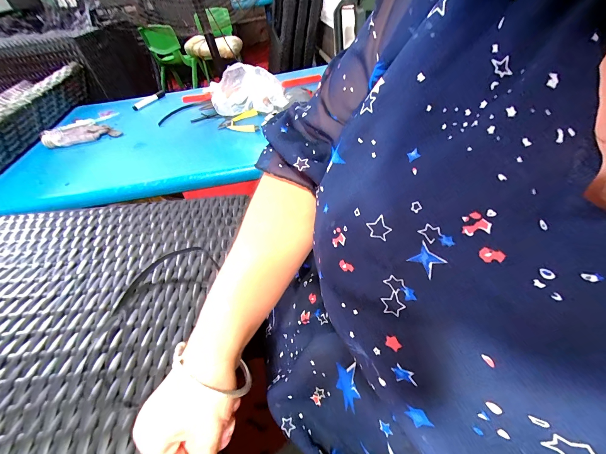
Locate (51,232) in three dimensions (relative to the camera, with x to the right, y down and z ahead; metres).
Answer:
(-0.437, 0.010, 0.460)

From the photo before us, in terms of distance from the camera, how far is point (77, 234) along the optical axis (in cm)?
45.1

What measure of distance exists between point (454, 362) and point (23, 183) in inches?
37.59

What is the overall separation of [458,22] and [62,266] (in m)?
0.542

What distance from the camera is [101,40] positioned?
1.197 meters

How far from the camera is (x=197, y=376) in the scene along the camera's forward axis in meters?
0.195

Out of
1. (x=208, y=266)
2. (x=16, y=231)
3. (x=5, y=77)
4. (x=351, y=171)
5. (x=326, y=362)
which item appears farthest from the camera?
(x=5, y=77)

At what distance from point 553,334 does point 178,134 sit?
891mm

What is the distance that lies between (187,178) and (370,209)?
21.72 inches

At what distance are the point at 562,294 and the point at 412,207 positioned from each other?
7.6cm

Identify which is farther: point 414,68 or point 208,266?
point 208,266

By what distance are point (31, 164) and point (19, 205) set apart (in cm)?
17.2

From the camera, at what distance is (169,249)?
16.19 inches

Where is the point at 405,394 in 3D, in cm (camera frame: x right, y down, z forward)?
(5.3, 8.6, 13.6)

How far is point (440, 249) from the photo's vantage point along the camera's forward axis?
6.01 inches

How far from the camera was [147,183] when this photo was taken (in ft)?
2.014

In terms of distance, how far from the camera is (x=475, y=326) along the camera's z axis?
14.0cm

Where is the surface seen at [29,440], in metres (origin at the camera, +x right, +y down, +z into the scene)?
(-0.255, 0.200, 0.248)

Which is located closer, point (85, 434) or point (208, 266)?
point (85, 434)

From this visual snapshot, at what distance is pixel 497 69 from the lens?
0.418 feet

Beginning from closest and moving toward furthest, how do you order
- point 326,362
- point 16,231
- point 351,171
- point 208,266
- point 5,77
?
point 351,171 < point 326,362 < point 208,266 < point 16,231 < point 5,77

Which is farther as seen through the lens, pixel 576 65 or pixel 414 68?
pixel 414 68

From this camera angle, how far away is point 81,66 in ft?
3.321
